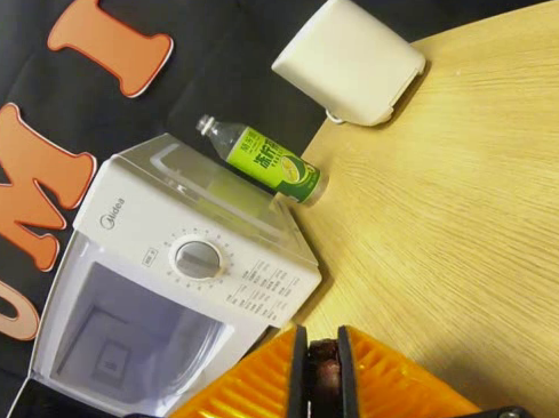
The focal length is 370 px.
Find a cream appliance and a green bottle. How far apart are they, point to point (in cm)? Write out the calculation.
Cream appliance: pixel (349, 58), depth ≈ 38.5 cm
Green bottle: pixel (263, 159), depth ≈ 47.4 cm
Offset across the image ≈ 16.3 cm
Depth offset = 47.4 - 38.5 = 8.9 cm
Total distance = √(offset across the image² + depth offset²) = √(16.3² + 8.9²) = 18.6 cm
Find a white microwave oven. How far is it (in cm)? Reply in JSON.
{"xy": [176, 273], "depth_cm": 28.6}
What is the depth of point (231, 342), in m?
0.349
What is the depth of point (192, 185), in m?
0.339
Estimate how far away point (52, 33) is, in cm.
60.8
